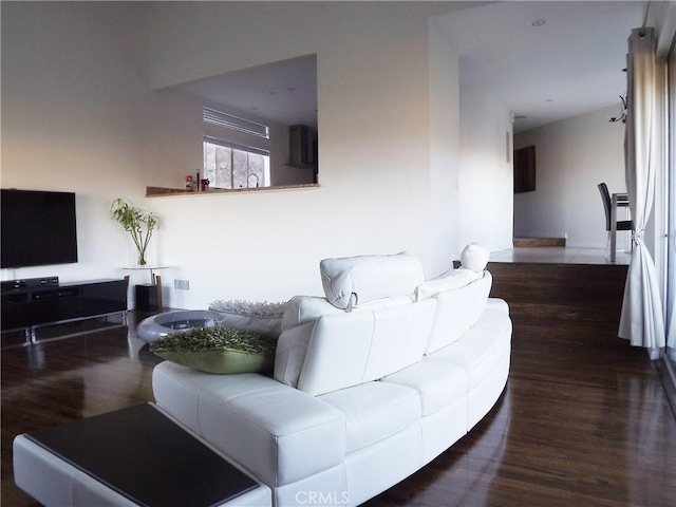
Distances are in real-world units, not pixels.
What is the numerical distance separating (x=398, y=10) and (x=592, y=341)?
3.59 m

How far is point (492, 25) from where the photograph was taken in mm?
4664

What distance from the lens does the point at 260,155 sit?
30.1 ft

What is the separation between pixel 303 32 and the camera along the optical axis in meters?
5.28

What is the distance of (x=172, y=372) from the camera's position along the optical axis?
6.39 feet

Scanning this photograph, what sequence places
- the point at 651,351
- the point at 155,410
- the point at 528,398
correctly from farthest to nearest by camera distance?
the point at 651,351 > the point at 528,398 > the point at 155,410

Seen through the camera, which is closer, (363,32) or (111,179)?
(363,32)

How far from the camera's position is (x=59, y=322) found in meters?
4.92

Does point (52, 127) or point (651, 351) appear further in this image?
point (52, 127)

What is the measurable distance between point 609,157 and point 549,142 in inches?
51.8

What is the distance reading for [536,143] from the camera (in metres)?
9.64

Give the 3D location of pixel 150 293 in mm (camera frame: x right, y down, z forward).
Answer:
(-2441, 516, 6207)

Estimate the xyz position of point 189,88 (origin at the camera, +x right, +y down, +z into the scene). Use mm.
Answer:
(-2139, -2383, 6871)

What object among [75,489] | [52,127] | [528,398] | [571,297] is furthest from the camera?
[52,127]

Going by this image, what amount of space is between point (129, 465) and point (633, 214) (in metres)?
3.84

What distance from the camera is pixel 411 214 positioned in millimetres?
4695

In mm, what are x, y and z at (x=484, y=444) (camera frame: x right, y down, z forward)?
(689, 898, 2246)

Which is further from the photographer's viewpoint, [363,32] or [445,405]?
[363,32]

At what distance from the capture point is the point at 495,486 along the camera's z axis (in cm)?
187

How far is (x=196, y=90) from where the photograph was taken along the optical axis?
7047 millimetres

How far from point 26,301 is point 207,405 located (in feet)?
13.2

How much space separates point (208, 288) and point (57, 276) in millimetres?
1703

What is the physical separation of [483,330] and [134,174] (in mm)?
5300
